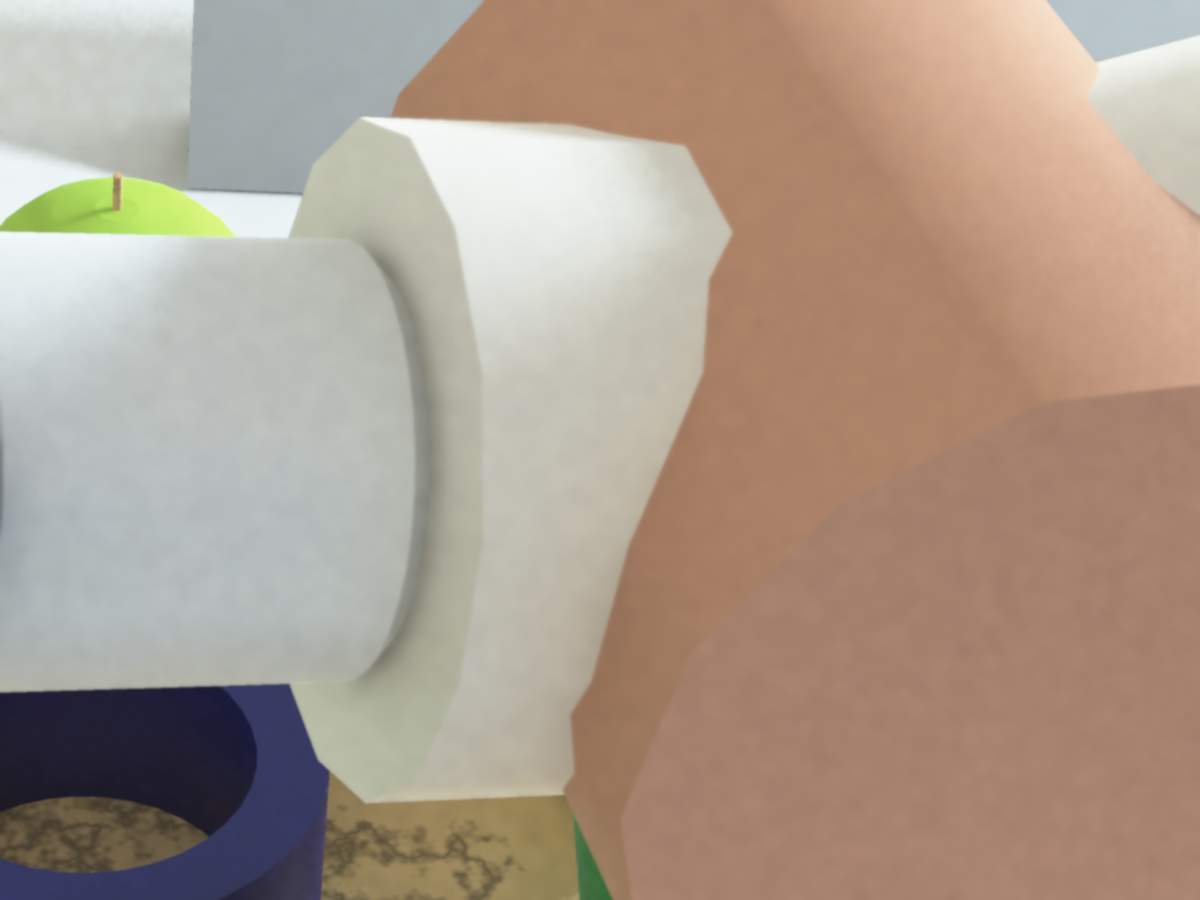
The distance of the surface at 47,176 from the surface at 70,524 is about 194.5 cm.
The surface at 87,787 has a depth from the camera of 86.3 cm.
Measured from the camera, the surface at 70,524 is 40.6 cm away.
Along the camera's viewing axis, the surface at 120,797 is 86.5 cm out.
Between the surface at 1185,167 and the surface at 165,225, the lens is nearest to the surface at 1185,167.
